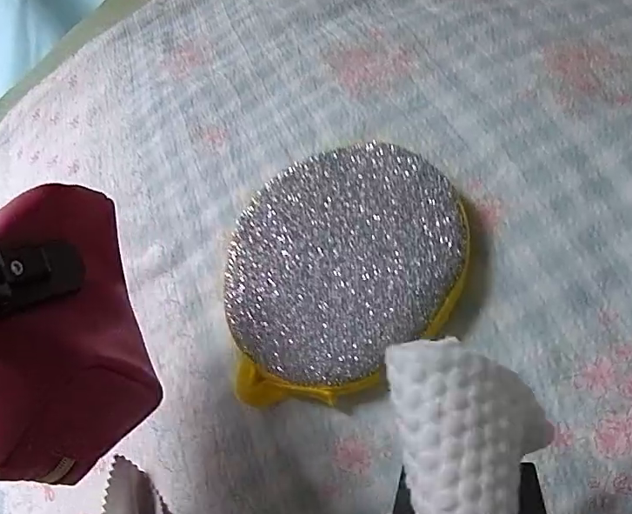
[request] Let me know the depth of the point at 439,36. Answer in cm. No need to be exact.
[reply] approx. 27cm
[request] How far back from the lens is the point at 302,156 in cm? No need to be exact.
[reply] approx. 27cm
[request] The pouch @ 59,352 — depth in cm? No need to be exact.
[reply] approx. 15cm
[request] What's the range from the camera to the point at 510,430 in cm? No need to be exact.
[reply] approx. 10cm
